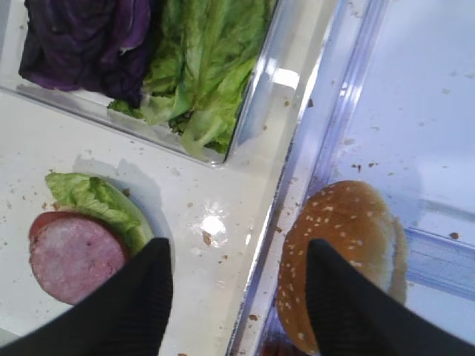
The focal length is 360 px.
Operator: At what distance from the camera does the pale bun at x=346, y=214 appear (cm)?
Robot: 18.1 centimeters
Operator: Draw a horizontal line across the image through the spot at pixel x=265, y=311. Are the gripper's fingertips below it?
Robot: No
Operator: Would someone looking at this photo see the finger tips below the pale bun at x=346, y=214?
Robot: Yes
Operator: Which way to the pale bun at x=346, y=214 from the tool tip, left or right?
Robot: Right
